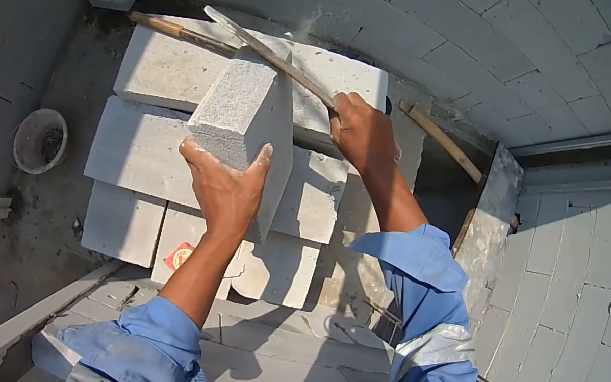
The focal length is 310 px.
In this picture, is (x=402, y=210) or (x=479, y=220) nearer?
(x=402, y=210)

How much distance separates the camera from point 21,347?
0.253 m

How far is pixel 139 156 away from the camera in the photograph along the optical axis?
61.7 centimetres

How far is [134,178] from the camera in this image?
24.23 inches

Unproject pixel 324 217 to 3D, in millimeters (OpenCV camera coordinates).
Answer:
(45, 61, 729)

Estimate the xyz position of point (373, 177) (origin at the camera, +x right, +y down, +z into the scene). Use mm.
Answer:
(97, -20, 440)

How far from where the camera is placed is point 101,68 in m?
1.029

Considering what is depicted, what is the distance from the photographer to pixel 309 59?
0.655 m

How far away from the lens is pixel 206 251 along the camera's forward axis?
0.345m

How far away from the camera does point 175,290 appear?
12.49 inches

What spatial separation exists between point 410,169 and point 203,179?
1.191 m

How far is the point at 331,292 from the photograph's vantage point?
126.4 cm

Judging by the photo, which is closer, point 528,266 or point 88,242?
point 88,242

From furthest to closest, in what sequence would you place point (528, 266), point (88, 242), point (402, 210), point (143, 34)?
point (528, 266)
point (88, 242)
point (143, 34)
point (402, 210)

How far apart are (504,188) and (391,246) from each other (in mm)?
1398

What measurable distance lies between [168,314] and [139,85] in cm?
47.4

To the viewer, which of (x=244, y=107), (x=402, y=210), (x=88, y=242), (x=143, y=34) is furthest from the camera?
(x=88, y=242)

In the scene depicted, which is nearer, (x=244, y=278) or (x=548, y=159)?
(x=244, y=278)

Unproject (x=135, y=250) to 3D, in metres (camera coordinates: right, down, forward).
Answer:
(-0.411, 0.144, 0.671)

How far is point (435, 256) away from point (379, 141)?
17.9cm

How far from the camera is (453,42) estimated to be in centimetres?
98.7

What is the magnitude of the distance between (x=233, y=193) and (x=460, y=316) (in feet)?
1.025

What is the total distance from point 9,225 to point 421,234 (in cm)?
143.5
